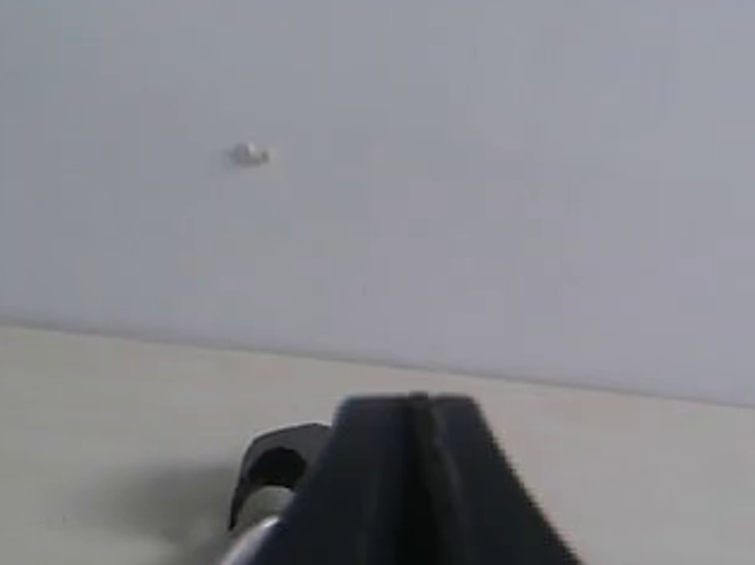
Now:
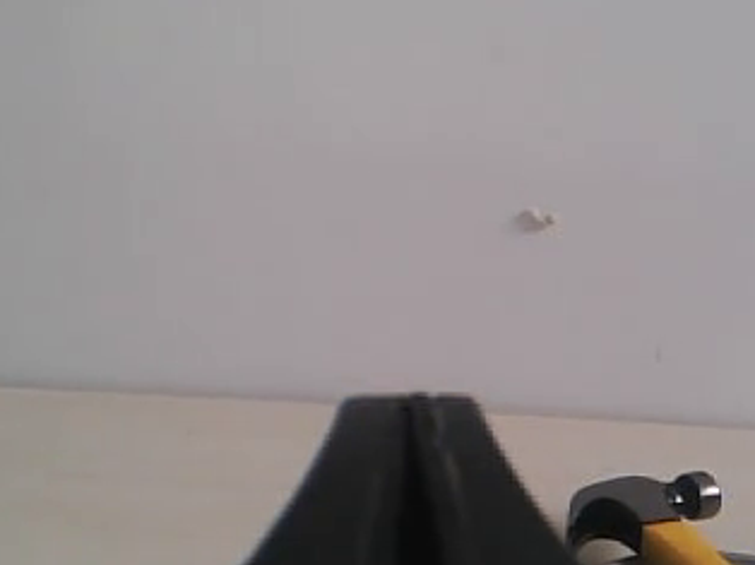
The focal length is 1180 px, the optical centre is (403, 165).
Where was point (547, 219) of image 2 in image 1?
[262, 156]
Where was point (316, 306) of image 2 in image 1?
[4, 222]
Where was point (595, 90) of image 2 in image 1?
[323, 31]
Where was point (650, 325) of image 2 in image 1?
[351, 267]
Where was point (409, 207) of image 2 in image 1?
[117, 129]
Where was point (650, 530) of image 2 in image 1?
hidden
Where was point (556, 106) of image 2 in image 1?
[282, 43]
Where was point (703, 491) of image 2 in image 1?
hidden
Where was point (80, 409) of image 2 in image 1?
out of view
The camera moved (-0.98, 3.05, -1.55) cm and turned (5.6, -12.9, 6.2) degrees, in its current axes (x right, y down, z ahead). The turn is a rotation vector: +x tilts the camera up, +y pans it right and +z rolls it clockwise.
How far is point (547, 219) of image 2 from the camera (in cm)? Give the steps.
In image 1: (262, 156)
Lens distortion: small
With the camera's turn undone = (262, 156) rotated by (-5.6, 12.9, -6.2) degrees = (535, 273)
Disparity in y = 273 − 219 = 54 px
Pixels from centre = 273 − 165 = 108 px
Depth = (focal length × move down − pixels from centre × move ahead) / disparity = (1180 × 3.05 − 108 × (-1.55)) / 54 = (3599 − (-167.4)) / 54 = 3766.4 / 54 = 69.7 cm
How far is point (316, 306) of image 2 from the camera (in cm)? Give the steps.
In image 1: (4, 222)
Lens distortion: small
With the camera's turn undone = (4, 222) rotated by (-5.6, 12.9, -6.2) degrees = (295, 361)
Disparity in y = 361 − 306 = 55 px
Pixels from centre = 361 − 165 = 196 px
Depth = (focal length × move down − pixels from centre × move ahead) / disparity = (1180 × 3.05 − 196 × (-1.55)) / 55 = (3599 − (-303.8)) / 55 = 3902.8 / 55 = 71.0 cm
